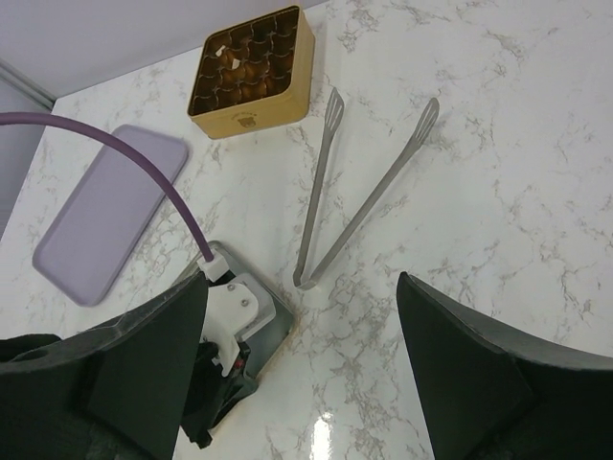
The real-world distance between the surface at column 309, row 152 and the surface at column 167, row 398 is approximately 17.6 in.
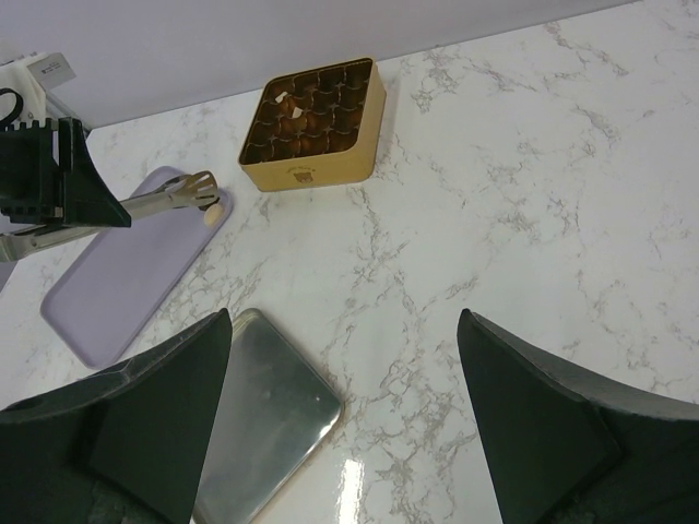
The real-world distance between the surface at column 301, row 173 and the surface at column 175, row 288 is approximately 9.4 in.
